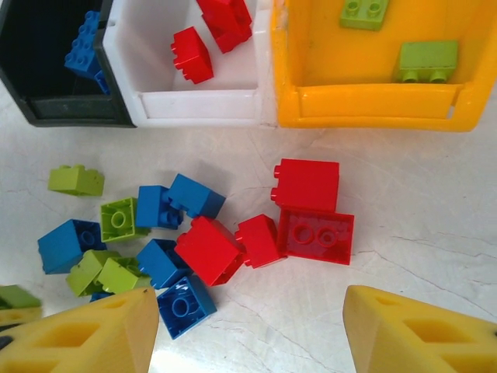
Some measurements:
Question: how far r the fingers from the black bin at pixel (46, 109)
I need it in cm. Round it.
Answer: 28 cm

Question: Where's the orange bin at pixel (373, 105) relative to you, gripper frame, all three ways? I need it in cm. Round it.
Answer: Right 8 cm, up 3 cm, forward 12 cm

Question: With respect to the TCP, which is closer, the white bin at pixel (194, 105) or the red legos at pixel (307, 214)?
Answer: The red legos

